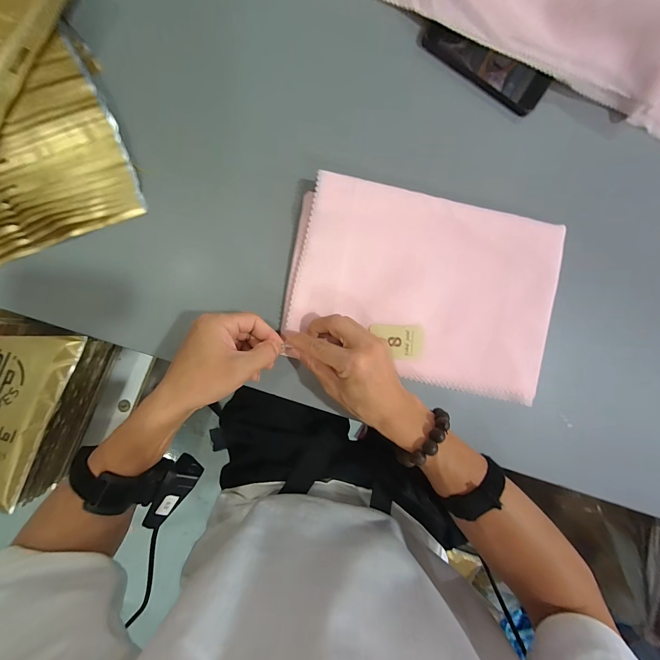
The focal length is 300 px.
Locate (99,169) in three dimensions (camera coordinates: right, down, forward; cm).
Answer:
(-25.4, -17.7, 32.7)

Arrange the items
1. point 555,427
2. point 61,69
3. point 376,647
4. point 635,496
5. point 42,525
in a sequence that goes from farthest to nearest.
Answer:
point 555,427, point 635,496, point 61,69, point 42,525, point 376,647

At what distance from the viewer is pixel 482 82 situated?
369 mm

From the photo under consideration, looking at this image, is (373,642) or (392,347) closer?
(373,642)

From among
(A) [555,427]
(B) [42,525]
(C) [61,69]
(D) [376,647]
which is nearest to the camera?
(D) [376,647]

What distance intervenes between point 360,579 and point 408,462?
0.111 meters

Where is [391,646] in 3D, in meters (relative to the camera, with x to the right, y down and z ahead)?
(0.047, 0.239, 0.224)

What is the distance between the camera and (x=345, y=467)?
0.409m

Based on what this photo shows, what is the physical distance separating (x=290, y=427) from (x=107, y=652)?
0.824ft

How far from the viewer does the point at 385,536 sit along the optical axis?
33.0 cm

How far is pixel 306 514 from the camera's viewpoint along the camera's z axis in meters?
0.347

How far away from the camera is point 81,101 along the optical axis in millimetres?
312

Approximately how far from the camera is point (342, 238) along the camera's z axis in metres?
0.333

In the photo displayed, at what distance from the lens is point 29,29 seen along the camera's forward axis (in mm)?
295

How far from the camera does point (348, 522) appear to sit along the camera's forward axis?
33.8 cm

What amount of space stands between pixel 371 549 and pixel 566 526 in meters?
0.782

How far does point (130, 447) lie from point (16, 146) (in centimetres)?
33.0

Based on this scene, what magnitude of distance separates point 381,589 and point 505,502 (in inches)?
5.50

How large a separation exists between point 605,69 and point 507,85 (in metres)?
0.113

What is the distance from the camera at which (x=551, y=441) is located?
2.216 ft

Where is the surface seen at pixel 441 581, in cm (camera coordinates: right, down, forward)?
(12.3, 27.7, 32.6)

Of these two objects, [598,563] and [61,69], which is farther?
[598,563]
